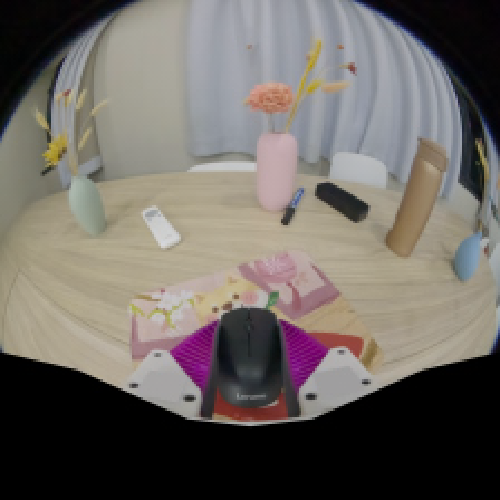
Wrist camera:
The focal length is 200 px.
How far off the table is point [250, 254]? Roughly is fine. Relative to the table, the height of point [250, 254] is 0 millimeters.
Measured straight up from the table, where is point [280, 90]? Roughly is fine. Relative to the table, the height of point [280, 90] is 220 millimeters.
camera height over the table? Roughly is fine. The lens's height over the table is 198 millimeters.
